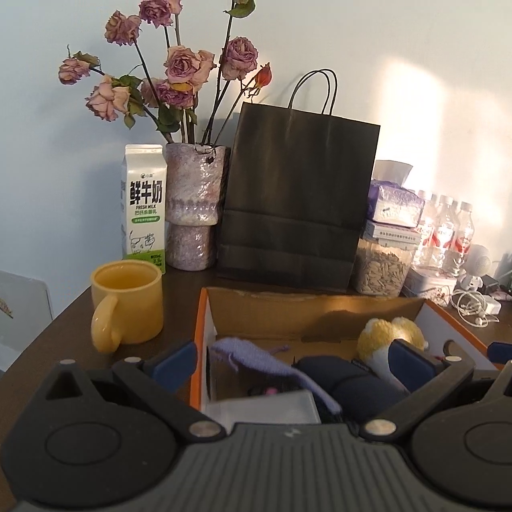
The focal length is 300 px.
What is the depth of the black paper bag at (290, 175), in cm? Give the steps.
Actual span ≈ 25.0 cm
Opposite edges: (230, 165), (368, 188)
Apparent span = √((368 − 230)² + (188 − 165)²) = 140 px
Depth = focal length × actual span ÷ apparent span = 300 × 25.0 ÷ 140 = 53.6 cm
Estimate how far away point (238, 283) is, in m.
0.55
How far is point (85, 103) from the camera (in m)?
0.51
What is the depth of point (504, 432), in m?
0.05
